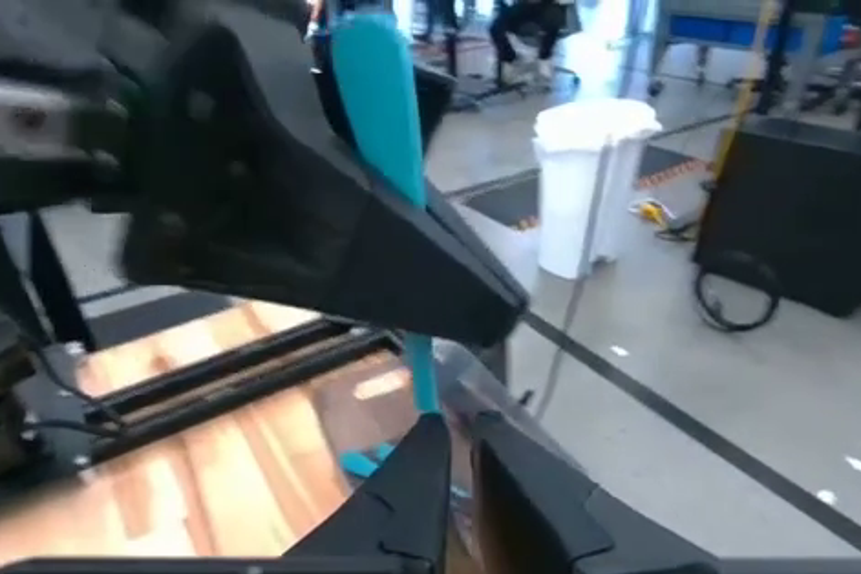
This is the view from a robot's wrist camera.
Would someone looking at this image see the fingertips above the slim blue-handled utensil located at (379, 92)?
No.
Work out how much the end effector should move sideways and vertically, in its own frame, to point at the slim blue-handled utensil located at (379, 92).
It's 1.6cm to the left and 5.9cm up.
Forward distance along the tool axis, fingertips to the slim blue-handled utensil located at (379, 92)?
I'd say 2.6cm.
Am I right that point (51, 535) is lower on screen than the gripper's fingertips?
Yes.
